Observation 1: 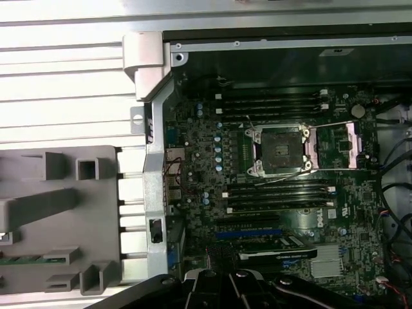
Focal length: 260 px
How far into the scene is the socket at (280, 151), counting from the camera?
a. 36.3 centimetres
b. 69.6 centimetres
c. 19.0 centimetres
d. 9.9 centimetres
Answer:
a. 36.3 centimetres
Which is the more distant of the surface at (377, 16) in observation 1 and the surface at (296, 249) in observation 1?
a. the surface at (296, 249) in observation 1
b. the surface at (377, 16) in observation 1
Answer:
b. the surface at (377, 16) in observation 1
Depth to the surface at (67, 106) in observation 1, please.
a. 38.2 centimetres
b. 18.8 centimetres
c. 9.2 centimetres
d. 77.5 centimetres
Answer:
a. 38.2 centimetres
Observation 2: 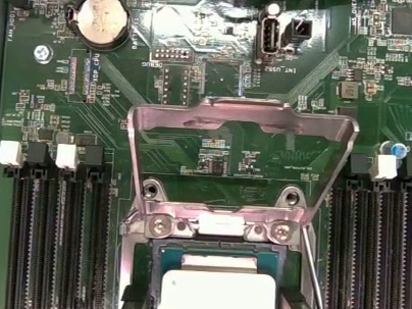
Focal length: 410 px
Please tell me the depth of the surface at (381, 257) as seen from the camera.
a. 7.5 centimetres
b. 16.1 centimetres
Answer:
b. 16.1 centimetres
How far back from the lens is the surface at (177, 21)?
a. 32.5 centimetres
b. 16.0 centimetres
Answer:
b. 16.0 centimetres
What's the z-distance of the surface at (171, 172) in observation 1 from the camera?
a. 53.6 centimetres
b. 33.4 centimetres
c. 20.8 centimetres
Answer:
b. 33.4 centimetres
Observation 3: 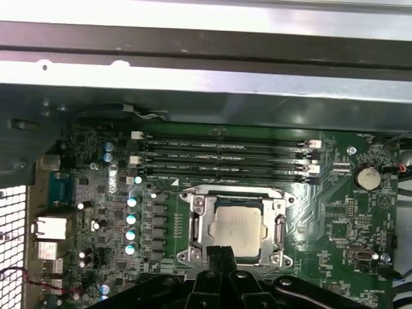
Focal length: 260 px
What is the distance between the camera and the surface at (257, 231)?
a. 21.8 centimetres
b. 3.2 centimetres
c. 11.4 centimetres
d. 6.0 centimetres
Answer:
a. 21.8 centimetres
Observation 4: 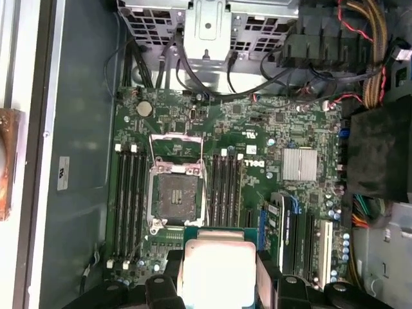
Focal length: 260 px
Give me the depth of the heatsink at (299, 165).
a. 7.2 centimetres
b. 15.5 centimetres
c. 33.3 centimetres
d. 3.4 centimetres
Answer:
c. 33.3 centimetres
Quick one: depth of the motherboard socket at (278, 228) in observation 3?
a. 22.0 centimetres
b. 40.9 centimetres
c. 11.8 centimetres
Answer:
a. 22.0 centimetres
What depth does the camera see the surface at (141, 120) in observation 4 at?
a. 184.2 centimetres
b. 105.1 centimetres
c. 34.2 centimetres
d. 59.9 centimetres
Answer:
c. 34.2 centimetres
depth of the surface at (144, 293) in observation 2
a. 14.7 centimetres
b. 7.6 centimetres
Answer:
a. 14.7 centimetres
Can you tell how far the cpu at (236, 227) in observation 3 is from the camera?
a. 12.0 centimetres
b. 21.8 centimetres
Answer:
b. 21.8 centimetres
